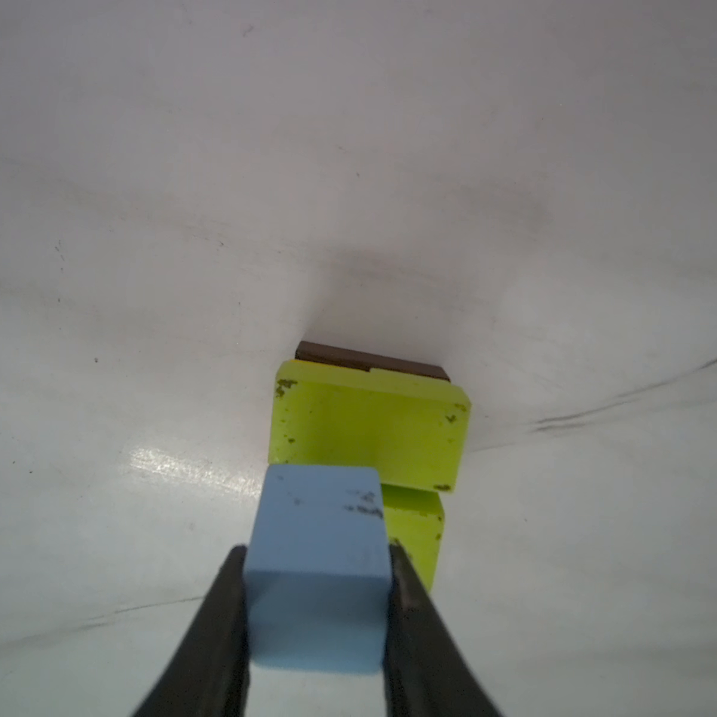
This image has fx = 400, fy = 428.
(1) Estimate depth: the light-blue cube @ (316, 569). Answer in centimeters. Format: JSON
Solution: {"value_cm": 8.0}
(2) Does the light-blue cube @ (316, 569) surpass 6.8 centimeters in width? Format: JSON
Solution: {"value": false}
